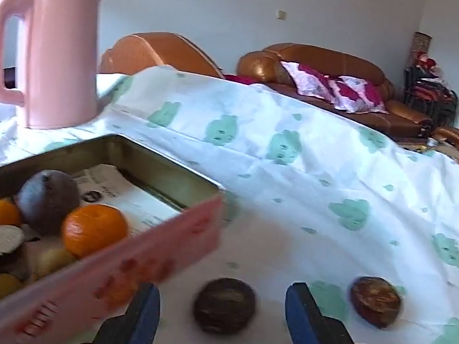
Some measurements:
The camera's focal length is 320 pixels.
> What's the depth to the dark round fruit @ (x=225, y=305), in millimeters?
174 millimeters.
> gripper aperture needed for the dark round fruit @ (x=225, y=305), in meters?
0.037 meters.
